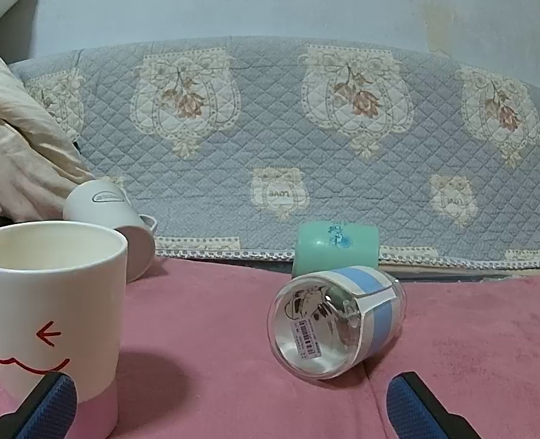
> Please tell me the depth of point (140,331) as seen from the camera. Tell me briefly.
27.7 cm from the camera.
> What's the camera's distance to point (78,333)? Answer in a sentence.
That's 13.2 cm.
> Quick one: depth of point (320,297)? Tell me briefly.
26.4 cm.
> Checking: how far is point (266,133) from my camera right now? Tell me briefly.
Roughly 59.6 cm from the viewpoint.
